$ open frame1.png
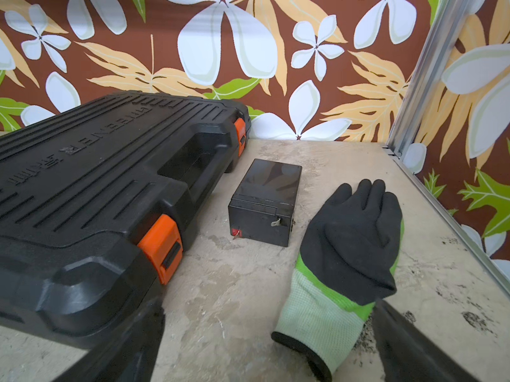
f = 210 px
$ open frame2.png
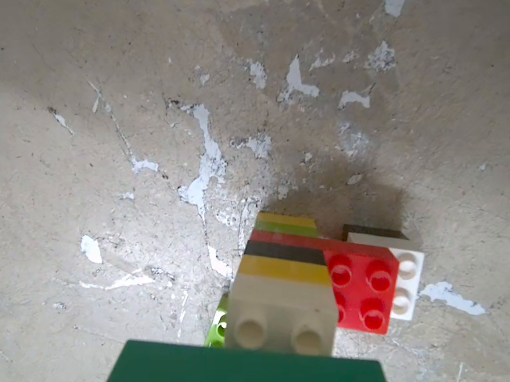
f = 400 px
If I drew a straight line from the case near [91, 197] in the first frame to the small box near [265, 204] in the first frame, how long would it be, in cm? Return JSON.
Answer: {"answer_cm": 15.6}
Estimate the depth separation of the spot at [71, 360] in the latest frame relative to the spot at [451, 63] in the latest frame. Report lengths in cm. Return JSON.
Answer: {"answer_cm": 4.0}
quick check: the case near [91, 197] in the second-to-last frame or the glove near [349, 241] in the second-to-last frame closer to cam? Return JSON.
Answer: {"answer": "case"}
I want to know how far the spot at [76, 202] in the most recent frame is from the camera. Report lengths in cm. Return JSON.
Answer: {"answer_cm": 23.2}
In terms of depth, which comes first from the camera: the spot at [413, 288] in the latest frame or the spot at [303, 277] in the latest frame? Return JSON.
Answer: {"answer": "spot at [303, 277] in the latest frame"}
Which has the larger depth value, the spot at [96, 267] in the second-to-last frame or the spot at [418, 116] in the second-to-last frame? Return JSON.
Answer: {"answer": "spot at [418, 116] in the second-to-last frame"}
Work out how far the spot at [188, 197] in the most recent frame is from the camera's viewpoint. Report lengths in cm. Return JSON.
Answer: {"answer_cm": 22.7}
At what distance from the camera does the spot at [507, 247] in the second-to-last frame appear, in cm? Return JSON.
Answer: {"answer_cm": 27.1}
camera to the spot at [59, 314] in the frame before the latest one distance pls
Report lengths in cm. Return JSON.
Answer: {"answer_cm": 12.9}
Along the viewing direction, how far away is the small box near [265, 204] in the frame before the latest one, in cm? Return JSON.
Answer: {"answer_cm": 22.9}
